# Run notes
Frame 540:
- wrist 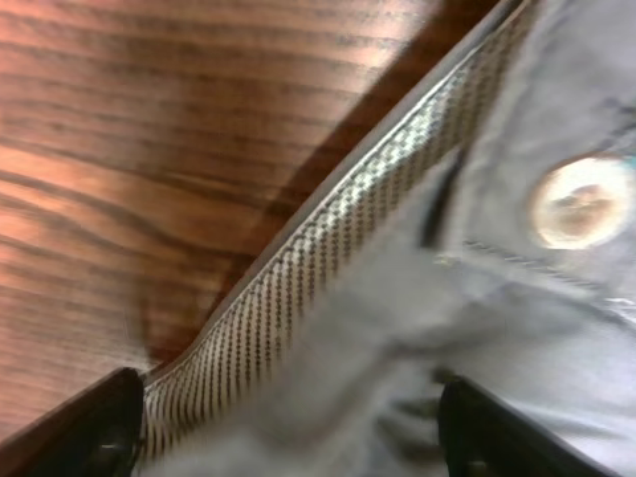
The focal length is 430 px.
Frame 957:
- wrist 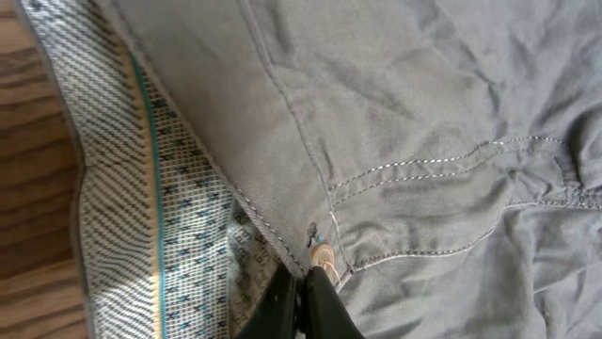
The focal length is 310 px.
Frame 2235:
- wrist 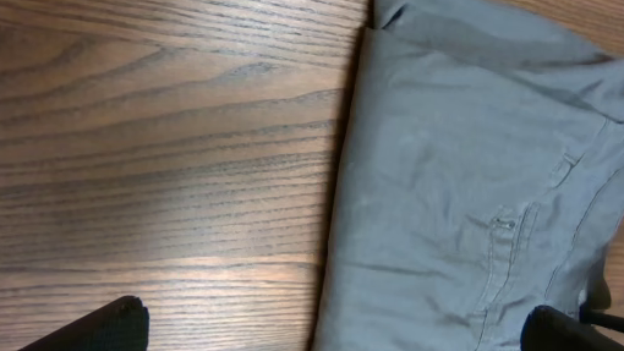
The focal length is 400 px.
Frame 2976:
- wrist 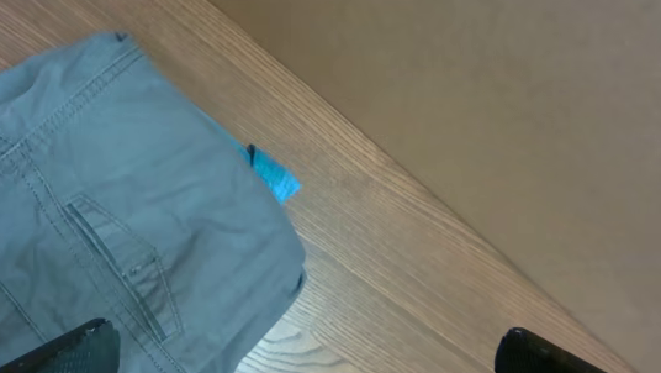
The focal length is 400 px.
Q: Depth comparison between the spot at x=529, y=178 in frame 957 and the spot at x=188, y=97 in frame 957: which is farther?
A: spot at x=529, y=178 in frame 957
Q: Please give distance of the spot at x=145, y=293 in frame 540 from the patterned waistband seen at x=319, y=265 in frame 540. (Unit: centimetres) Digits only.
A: 4
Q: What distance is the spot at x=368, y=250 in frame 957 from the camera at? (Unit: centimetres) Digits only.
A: 13
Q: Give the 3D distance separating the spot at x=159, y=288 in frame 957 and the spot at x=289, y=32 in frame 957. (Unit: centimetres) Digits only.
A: 10
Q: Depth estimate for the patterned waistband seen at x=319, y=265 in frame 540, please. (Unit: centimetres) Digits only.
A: 8
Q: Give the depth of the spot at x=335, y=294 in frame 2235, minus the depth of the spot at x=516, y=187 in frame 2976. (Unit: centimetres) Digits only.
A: -21
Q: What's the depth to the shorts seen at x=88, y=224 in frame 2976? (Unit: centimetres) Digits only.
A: 28
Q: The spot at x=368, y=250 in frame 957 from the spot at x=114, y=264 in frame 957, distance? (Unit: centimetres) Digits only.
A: 10
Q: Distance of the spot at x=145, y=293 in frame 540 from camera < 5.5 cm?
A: No.
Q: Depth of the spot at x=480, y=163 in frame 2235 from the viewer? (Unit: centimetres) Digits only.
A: 27
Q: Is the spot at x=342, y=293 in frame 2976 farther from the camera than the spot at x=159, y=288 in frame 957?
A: Yes.
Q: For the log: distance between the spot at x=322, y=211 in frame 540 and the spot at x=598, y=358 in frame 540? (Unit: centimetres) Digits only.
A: 7
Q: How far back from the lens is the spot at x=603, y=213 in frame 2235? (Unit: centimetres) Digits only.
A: 33
